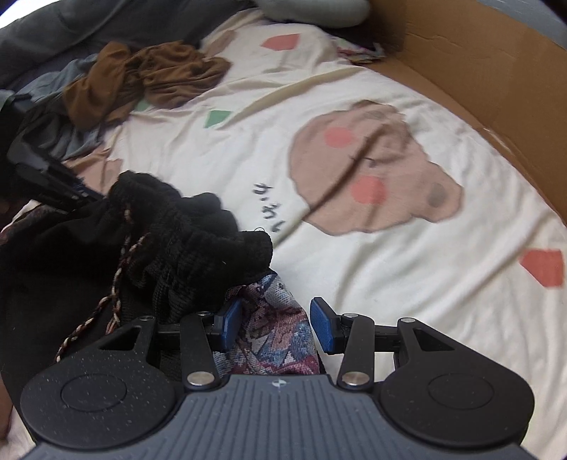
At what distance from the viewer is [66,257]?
17.5 cm

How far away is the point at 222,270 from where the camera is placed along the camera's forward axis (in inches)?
5.40

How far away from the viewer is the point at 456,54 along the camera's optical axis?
32.1 cm

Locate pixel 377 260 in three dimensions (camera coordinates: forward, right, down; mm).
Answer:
(208, 75, 20)

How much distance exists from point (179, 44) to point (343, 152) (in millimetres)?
440

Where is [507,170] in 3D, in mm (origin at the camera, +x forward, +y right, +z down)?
(253, 298, -90)

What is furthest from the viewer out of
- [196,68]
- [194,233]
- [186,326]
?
[196,68]

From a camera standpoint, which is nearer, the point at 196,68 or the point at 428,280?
the point at 428,280

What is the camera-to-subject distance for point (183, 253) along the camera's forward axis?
0.136m

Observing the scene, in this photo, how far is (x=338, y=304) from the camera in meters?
0.192

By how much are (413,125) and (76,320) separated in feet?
1.453

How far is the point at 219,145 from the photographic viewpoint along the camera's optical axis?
0.305 m

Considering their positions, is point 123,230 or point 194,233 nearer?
point 194,233

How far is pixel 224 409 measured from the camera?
0.146 feet

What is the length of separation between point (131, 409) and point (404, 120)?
0.381 meters

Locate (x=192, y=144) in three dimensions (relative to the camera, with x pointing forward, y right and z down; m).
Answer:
(0.313, -0.123, -0.121)

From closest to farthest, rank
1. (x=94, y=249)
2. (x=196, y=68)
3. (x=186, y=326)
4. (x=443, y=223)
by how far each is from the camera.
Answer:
1. (x=186, y=326)
2. (x=94, y=249)
3. (x=443, y=223)
4. (x=196, y=68)

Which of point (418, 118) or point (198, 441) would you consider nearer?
point (198, 441)

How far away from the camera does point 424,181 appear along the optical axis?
0.249 meters

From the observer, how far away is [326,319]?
3.92 inches

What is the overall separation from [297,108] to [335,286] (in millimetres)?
253

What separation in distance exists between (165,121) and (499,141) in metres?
0.545

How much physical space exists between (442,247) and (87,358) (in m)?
0.251
